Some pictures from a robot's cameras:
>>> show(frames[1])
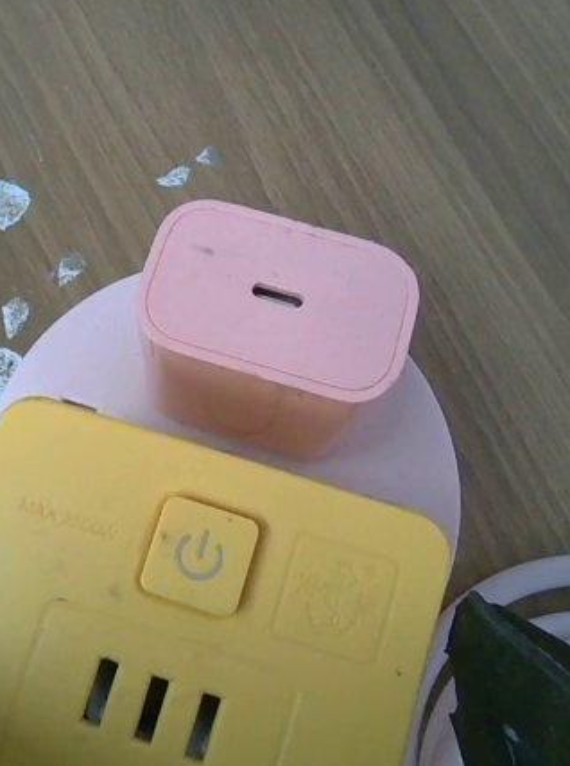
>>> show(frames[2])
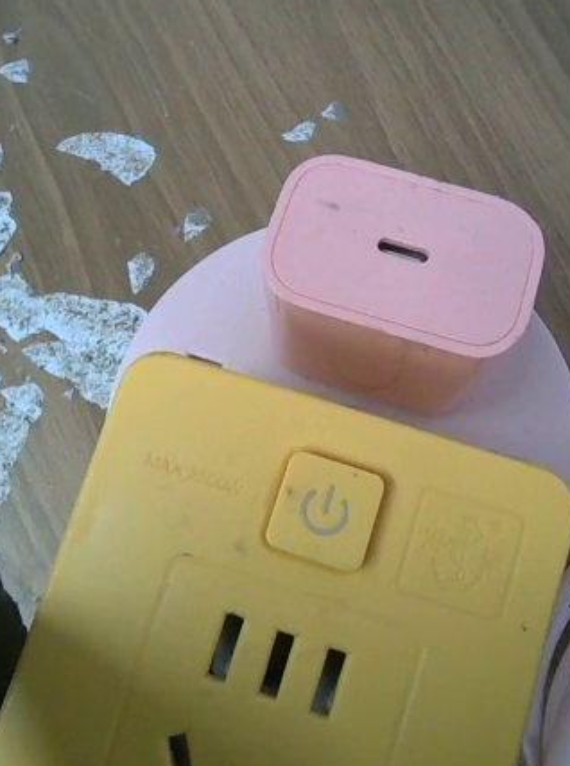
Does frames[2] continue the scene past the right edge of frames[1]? no
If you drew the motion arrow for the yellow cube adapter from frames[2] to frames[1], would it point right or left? left
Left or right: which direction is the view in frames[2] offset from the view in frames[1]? left
